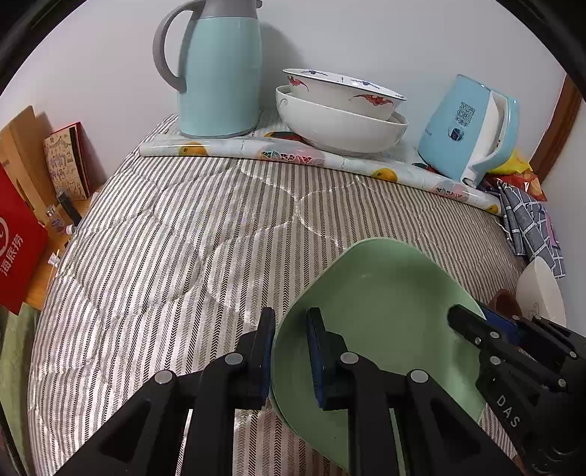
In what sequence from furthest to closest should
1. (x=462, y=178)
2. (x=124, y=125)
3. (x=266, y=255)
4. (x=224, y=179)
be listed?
(x=124, y=125)
(x=462, y=178)
(x=224, y=179)
(x=266, y=255)

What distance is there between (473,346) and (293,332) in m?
0.13

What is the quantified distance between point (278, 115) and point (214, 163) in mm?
189

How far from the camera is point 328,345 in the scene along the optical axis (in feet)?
0.28

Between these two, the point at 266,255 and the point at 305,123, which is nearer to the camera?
the point at 266,255

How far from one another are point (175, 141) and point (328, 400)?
316 millimetres

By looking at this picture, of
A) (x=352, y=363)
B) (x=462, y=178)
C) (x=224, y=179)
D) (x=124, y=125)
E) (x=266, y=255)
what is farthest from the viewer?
(x=124, y=125)

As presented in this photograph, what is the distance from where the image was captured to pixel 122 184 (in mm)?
222

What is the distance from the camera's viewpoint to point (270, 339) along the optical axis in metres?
0.09

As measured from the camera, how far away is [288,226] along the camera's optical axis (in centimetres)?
21.3

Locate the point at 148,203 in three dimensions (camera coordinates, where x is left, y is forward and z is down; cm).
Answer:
(15.4, 21.0, -4.0)

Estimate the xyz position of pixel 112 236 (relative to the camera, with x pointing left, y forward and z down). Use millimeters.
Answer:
(178, 177, -6)

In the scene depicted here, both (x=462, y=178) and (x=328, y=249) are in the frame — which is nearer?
(x=328, y=249)

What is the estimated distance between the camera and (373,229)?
22.8 cm

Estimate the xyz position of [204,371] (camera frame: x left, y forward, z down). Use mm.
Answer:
(31, 67, 47)

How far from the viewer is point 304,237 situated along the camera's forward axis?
208 millimetres

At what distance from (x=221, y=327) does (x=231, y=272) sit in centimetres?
4.5

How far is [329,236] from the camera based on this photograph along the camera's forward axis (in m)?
0.21

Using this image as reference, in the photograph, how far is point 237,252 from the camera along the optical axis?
0.616 ft

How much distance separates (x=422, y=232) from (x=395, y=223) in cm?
3.9

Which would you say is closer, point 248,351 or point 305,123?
point 248,351

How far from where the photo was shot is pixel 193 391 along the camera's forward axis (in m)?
0.06

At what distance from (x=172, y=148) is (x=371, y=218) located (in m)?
0.26
